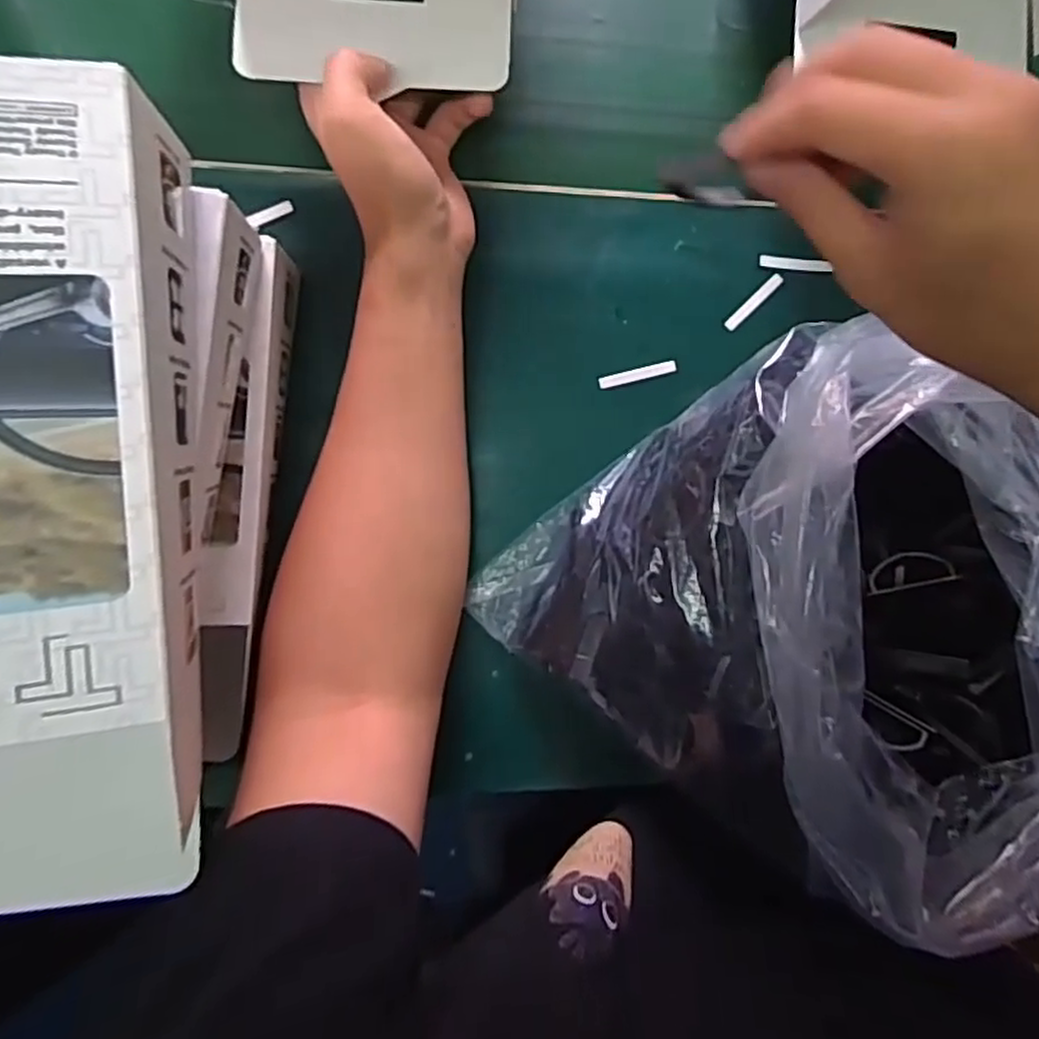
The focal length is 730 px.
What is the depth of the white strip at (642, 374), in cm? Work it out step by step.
Opposite edges: (598, 385), (677, 365)
Real size ≈ 4.7 cm
Size in the image = √((677 − 598)² + (385 − 365)²) = 81 px
Distance from the camera = focal length × real size ÷ size in the image = 730 × 4.7 ÷ 81 = 42.4 cm
